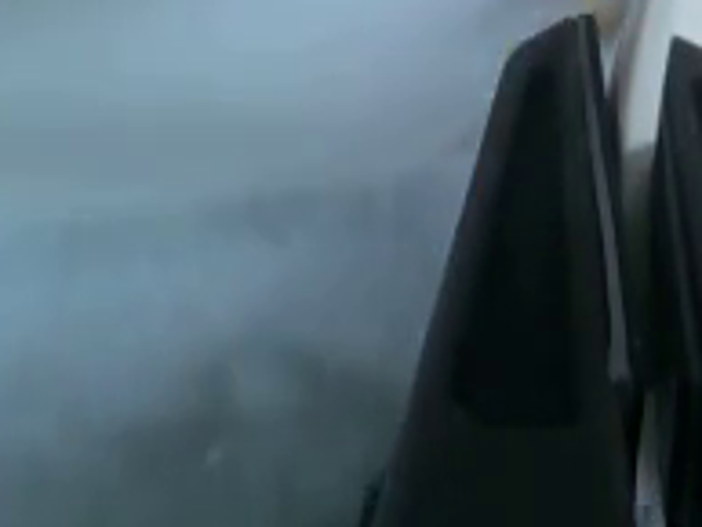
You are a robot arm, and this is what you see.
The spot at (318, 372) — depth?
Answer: Roughly 93.9 cm.
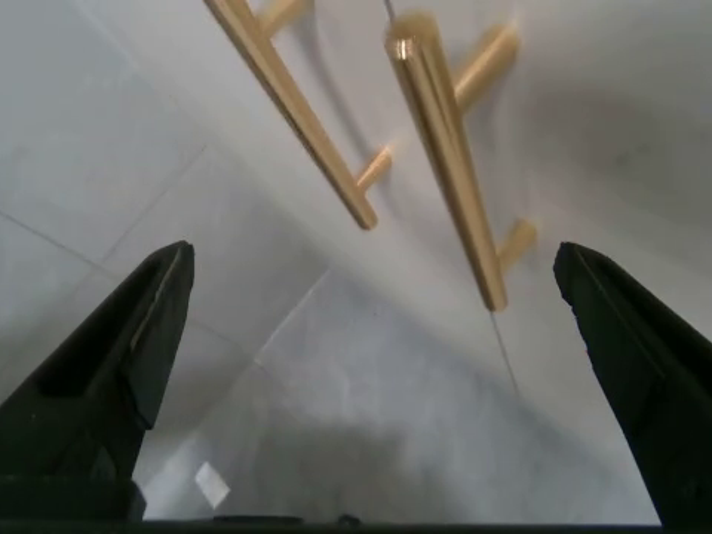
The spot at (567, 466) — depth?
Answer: Roughly 66.1 cm.
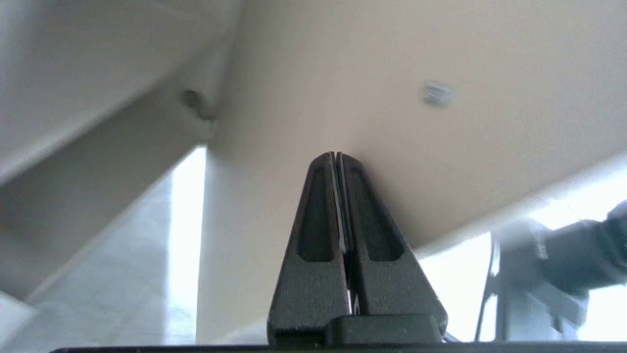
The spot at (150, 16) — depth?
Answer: Roughly 39.1 cm.
